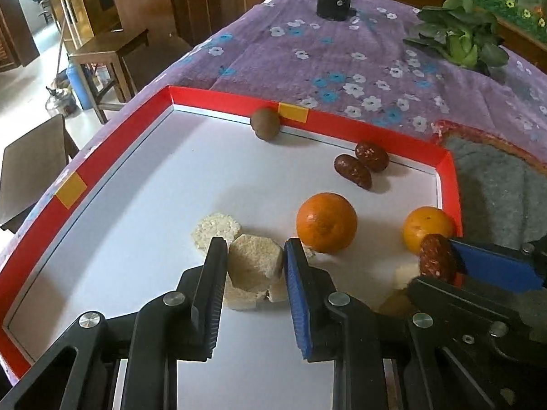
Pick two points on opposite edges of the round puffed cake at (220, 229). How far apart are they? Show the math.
Physical size ~ 2.8 cm
Endpoints: (192, 240), (238, 222)
Size in pixels = sqrt((238 - 192)**2 + (240 - 222)**2) = 49 px
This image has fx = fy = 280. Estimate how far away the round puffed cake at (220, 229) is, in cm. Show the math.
Depth = focal length * physical size / size in pixels = 280 * 2.8 / 49 = 16.0 cm
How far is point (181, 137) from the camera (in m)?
0.232
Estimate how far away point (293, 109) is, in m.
0.216
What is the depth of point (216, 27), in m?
1.341
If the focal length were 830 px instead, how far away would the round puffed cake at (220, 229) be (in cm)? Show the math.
Depth = focal length * physical size / size in pixels = 830 * 2.8 / 49 = 47.4 cm
